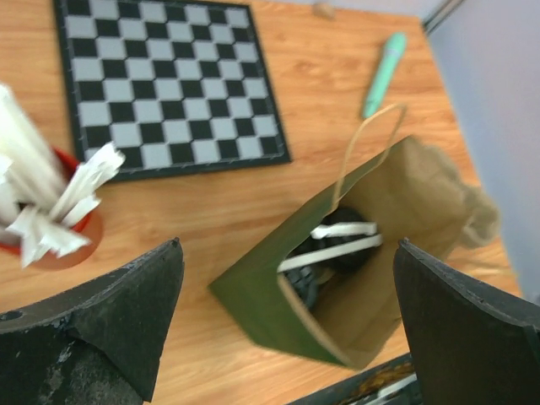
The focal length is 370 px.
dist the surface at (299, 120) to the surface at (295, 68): 110mm.
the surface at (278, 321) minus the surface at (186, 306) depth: -148mm.
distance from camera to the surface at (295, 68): 697mm.
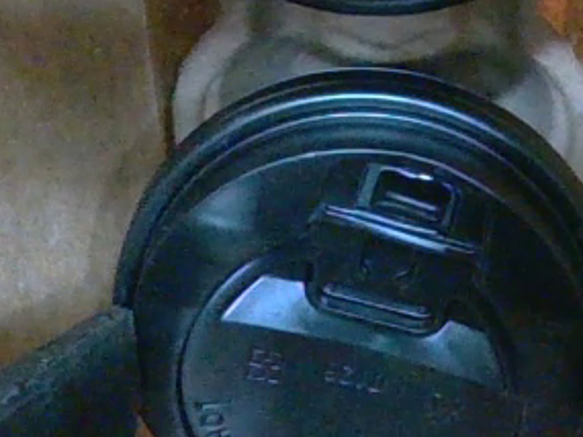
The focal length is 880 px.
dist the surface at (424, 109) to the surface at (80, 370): 62mm.
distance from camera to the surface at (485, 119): 131mm.
